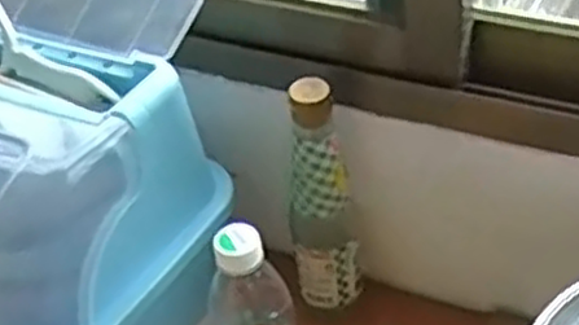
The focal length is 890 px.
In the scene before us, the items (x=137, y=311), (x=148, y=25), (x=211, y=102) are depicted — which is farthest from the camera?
(x=211, y=102)

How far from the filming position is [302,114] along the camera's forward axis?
0.71m

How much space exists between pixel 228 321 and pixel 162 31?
0.24m

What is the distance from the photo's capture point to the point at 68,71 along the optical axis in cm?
74.5

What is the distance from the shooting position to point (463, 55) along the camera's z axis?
68.0 centimetres

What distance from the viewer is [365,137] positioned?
2.528 feet

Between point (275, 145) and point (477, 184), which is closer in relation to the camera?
point (477, 184)

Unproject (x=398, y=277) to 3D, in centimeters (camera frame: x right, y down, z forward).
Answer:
(10.4, 11.0, 84.1)

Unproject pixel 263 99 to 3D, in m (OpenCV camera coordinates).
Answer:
(-0.024, -0.059, 0.826)

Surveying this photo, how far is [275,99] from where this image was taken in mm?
826

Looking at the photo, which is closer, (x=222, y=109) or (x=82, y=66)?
(x=82, y=66)

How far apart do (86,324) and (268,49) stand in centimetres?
28.3

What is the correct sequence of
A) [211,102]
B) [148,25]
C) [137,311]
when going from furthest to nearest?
[211,102] → [148,25] → [137,311]

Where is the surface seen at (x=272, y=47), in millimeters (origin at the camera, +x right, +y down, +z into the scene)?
(-15, -101, 781)

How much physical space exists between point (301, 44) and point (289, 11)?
3.5cm

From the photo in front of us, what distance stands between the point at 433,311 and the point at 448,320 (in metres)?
0.02

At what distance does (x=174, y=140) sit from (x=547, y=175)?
304 millimetres

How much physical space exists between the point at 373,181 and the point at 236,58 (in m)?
0.16

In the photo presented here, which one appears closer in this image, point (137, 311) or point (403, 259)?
point (137, 311)

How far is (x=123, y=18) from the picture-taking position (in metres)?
0.75

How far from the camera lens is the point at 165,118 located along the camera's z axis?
0.69m

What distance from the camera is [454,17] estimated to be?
0.66m

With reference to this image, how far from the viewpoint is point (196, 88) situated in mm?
807
